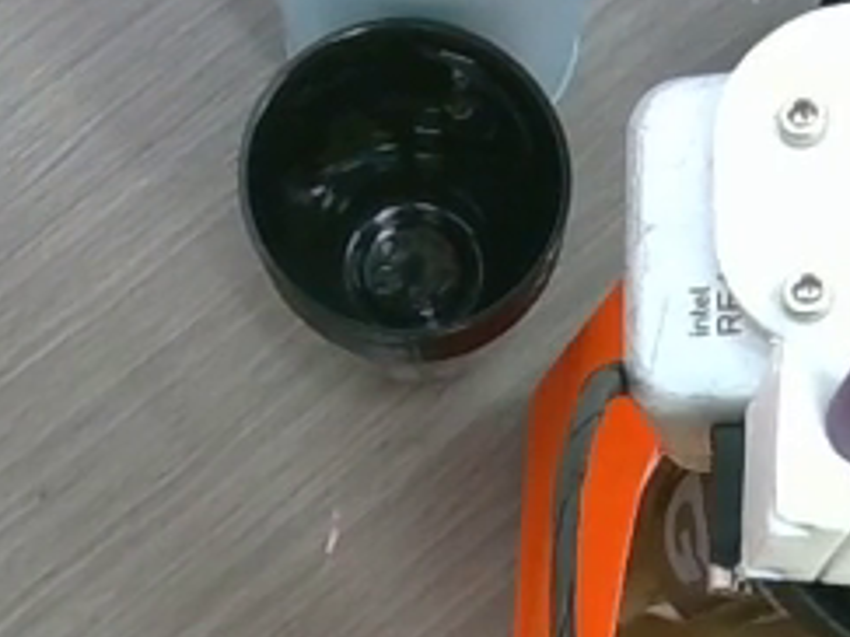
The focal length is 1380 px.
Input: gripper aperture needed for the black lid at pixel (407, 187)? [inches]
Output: Just about 3.5 inches.
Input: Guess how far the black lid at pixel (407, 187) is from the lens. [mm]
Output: 444 millimetres or so.
